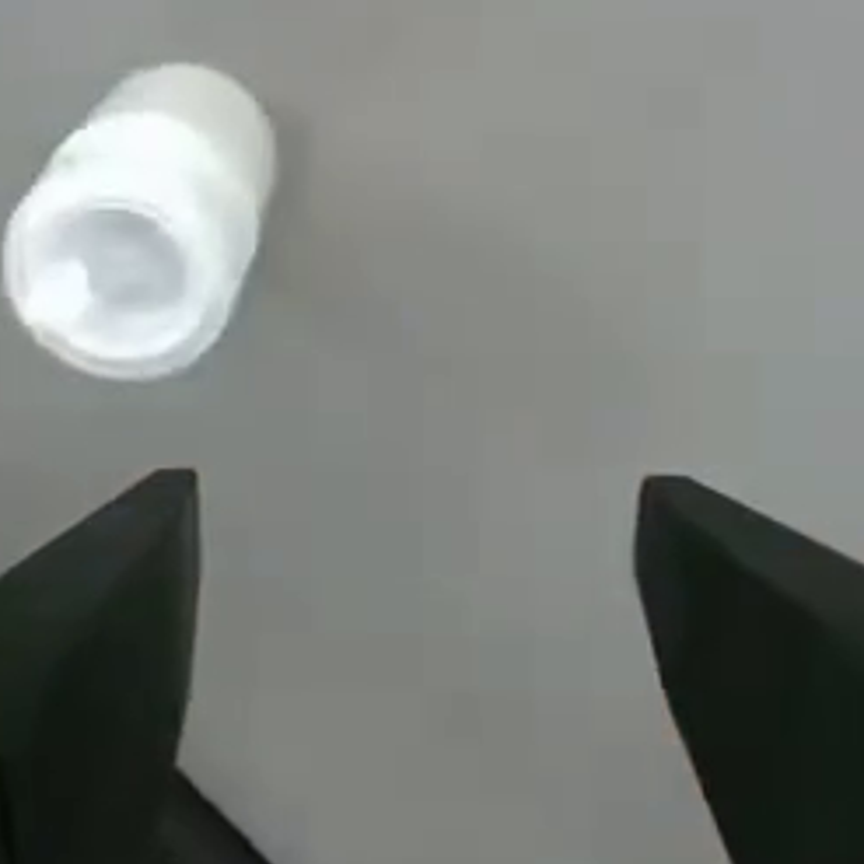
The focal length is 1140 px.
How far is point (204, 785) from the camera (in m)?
0.27
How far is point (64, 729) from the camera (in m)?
0.07
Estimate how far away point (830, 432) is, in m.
0.22
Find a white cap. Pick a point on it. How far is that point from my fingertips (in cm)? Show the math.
Where the fingertips would meet: at (426, 519), depth: about 11.0 cm
White cap: at (138, 222), depth: about 14.4 cm
Ahead = object depth - fingertip depth = 14.4 - 11.0 = 3.4 cm
Right of the fingertips: about -3.3 cm
Down from the fingertips: about -3.2 cm
Total distance = sqrt(ahead^2 + right^2 + down^2) = sqrt(3.4^2 + (-3.3)^2 + (-3.2)^2) = 5.7 cm
